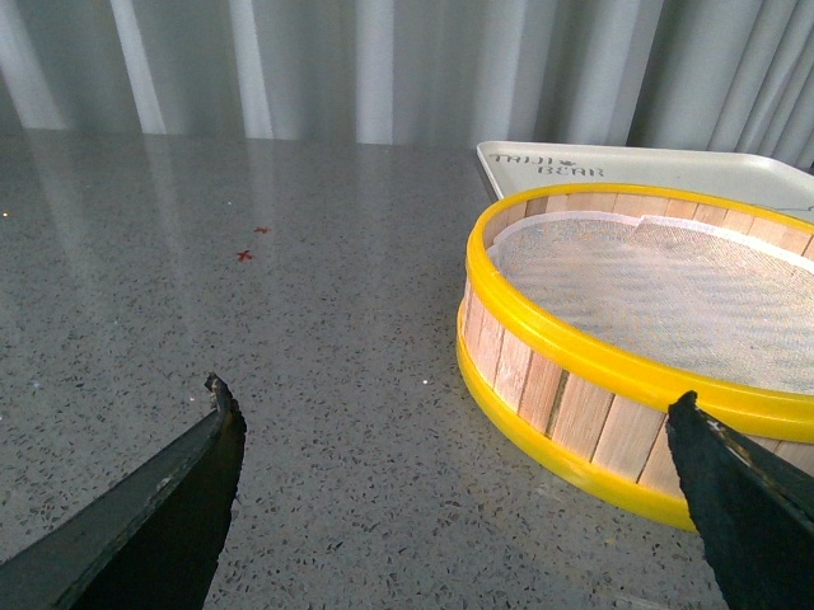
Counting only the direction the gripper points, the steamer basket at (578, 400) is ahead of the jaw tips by 2.9 inches.
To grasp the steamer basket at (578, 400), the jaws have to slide right.
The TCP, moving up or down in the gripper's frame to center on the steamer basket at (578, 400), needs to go 2.2 inches down.
